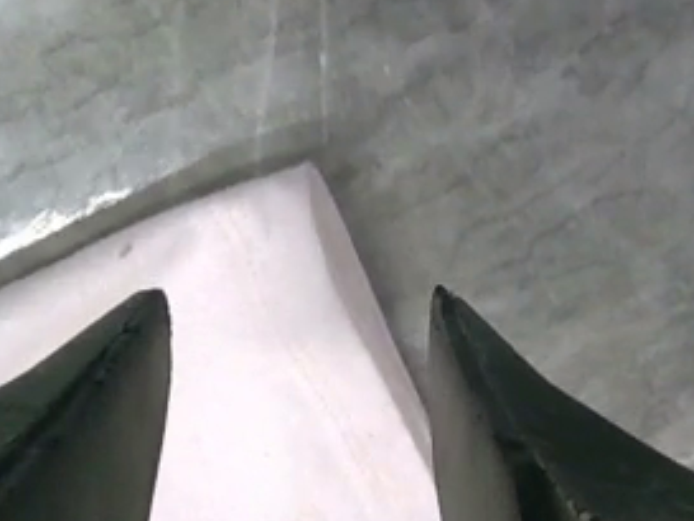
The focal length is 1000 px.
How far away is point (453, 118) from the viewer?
0.197 meters

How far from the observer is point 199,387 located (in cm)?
22.5

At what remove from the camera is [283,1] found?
0.185 metres

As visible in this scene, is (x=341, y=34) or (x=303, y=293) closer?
(x=341, y=34)

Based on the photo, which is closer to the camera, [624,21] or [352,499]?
[624,21]

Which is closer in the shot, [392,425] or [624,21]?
[624,21]

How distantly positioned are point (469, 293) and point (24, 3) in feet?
0.354

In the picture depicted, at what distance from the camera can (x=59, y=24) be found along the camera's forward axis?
0.186 meters

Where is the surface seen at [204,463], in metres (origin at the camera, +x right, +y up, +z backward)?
(-0.033, -0.047, -0.235)

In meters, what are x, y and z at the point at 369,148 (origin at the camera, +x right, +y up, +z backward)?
(0.004, 0.023, -0.200)

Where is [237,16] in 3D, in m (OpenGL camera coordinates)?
(-0.021, 0.046, -0.186)

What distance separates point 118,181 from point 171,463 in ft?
0.235

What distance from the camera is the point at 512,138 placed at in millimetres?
200

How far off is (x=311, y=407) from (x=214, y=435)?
0.92 inches

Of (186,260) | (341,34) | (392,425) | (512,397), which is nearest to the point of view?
(512,397)

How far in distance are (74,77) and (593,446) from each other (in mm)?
135

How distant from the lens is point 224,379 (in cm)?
22.4

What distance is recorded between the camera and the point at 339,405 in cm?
22.8

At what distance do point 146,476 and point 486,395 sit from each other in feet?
0.177

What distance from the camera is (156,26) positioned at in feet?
0.612

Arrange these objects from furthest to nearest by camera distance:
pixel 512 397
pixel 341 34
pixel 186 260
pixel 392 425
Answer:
pixel 392 425 → pixel 186 260 → pixel 341 34 → pixel 512 397

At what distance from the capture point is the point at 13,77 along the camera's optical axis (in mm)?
190

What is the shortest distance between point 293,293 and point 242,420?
35 millimetres
